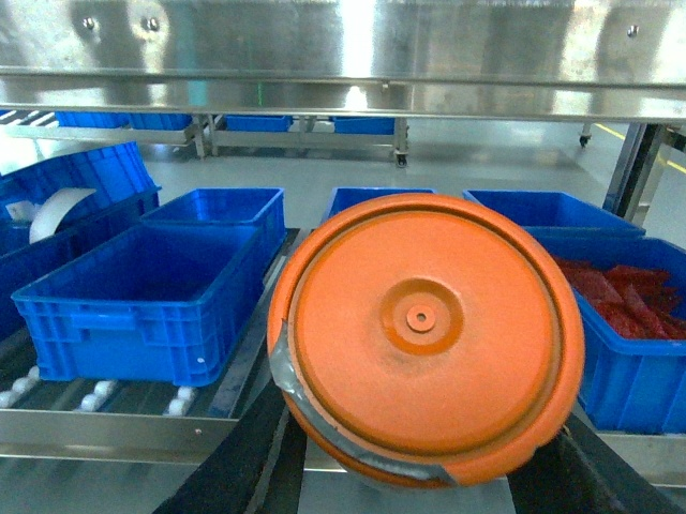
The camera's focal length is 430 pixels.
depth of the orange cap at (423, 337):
6.8 centimetres
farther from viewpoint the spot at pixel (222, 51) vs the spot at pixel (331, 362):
the spot at pixel (222, 51)
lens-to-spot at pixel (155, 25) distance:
36.2 centimetres
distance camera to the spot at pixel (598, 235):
103.0 centimetres
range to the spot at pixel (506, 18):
35.2 centimetres
